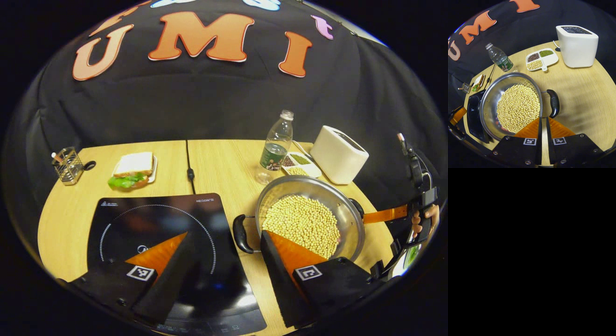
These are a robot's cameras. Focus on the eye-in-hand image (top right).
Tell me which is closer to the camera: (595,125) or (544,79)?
(595,125)

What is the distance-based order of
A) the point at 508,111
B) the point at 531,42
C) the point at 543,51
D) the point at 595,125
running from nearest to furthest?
the point at 595,125, the point at 508,111, the point at 543,51, the point at 531,42

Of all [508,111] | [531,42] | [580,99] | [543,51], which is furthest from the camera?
[531,42]

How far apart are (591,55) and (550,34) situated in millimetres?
436

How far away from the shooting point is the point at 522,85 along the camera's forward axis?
26.2 cm

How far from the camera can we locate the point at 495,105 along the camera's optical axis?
10.85 inches

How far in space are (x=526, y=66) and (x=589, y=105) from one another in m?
0.29

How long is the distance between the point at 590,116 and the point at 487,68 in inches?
32.94

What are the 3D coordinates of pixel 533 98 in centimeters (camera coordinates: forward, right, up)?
(21.6, 0.4, -4.6)

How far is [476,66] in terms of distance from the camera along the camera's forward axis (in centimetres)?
66.5

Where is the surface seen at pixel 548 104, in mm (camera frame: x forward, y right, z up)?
(203, 45, -64)

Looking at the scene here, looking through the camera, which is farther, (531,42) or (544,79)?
(531,42)

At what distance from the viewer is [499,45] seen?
0.54 metres

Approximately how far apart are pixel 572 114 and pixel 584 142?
129 millimetres

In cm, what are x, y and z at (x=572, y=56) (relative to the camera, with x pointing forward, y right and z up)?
(20.3, 12.4, 9.9)

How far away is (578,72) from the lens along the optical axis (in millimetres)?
223

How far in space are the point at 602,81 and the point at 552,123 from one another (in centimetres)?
21.6

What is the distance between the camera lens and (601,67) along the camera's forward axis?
19.4 cm

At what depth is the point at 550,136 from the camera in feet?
0.23

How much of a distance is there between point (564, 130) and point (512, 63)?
1.052 ft

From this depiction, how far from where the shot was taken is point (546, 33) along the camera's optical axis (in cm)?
46.0

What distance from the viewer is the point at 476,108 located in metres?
0.31

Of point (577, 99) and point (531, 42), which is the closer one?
point (577, 99)
